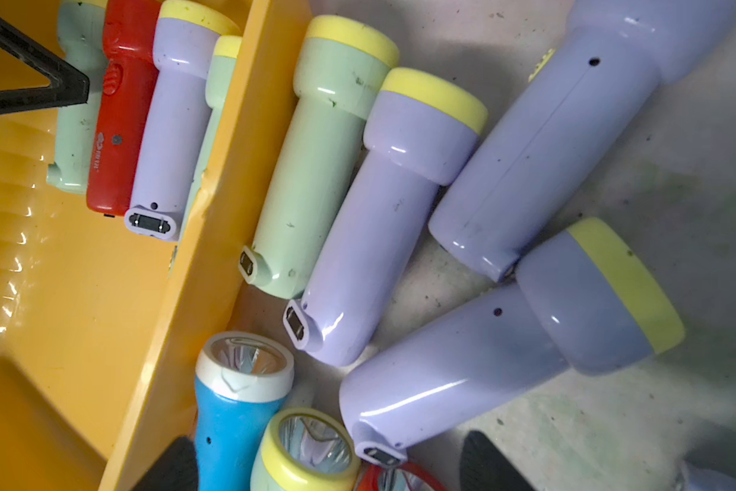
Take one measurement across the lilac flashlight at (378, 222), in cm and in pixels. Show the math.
True size ~ 11.8 cm
Opposite edges: (315, 358), (444, 80)
Size in the image = sqrt((444 - 315)**2 + (358 - 80)**2) = 306 px
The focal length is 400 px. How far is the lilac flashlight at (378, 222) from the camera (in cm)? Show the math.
Distance = focal length * true size / size in the image = 400 * 11.8 / 306 = 15.4 cm
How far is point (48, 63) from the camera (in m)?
0.22
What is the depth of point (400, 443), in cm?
16.2
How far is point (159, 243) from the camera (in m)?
0.27
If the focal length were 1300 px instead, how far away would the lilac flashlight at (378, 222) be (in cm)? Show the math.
Distance = focal length * true size / size in the image = 1300 * 11.8 / 306 = 50.1 cm
